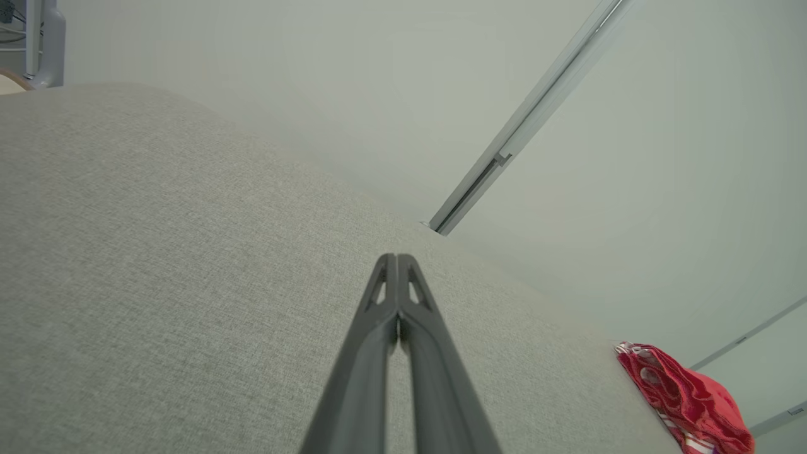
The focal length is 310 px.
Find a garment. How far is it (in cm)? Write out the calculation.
Position in the image: (684, 397)
Edge pixels: (660, 417), (712, 379)
Size in pixels = √((712 − 660)² + (417 − 379)²) = 64 px
Actual size ≈ 9.3 cm
Depth = focal length × actual size ÷ size in pixels = 310 × 9.3 ÷ 64 = 45.0 cm
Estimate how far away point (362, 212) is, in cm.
41.2
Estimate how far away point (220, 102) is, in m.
0.71
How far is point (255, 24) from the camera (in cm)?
63.1
